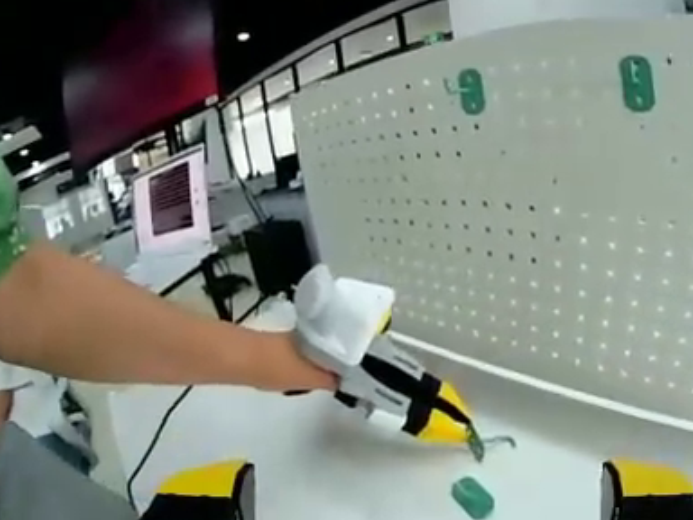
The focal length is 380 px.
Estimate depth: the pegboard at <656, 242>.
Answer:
around 22.8 centimeters
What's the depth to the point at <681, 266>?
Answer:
around 21.4 centimeters
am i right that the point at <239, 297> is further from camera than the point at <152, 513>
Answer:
yes
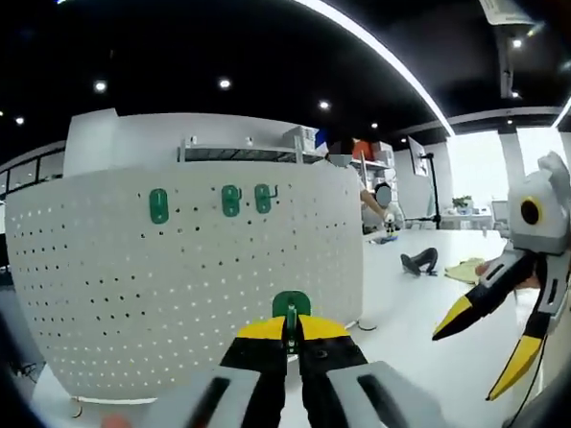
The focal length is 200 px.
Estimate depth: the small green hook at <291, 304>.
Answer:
around 12.4 centimeters
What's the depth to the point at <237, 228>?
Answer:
around 28.4 centimeters
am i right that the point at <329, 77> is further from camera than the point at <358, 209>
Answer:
yes
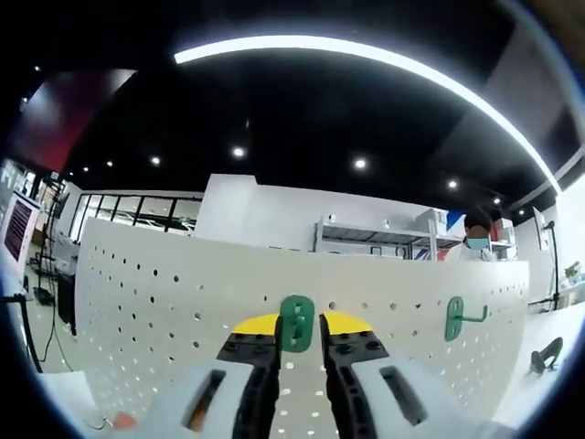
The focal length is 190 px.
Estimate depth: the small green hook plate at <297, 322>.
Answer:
around 12.4 centimeters
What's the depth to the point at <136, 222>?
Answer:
around 315.4 centimeters
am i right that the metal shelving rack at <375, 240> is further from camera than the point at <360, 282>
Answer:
yes
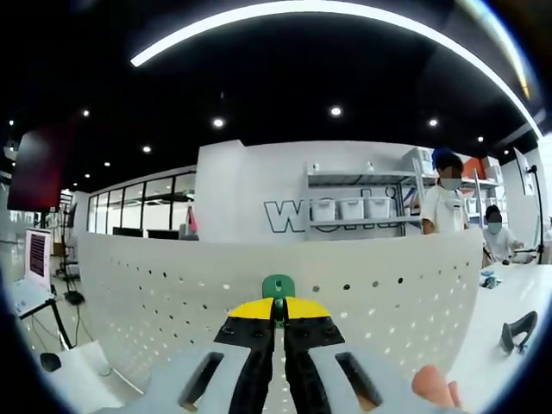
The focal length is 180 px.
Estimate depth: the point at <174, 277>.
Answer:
around 15.9 centimeters
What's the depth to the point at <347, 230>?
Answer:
around 241.2 centimeters
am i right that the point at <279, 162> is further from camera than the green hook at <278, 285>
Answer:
yes
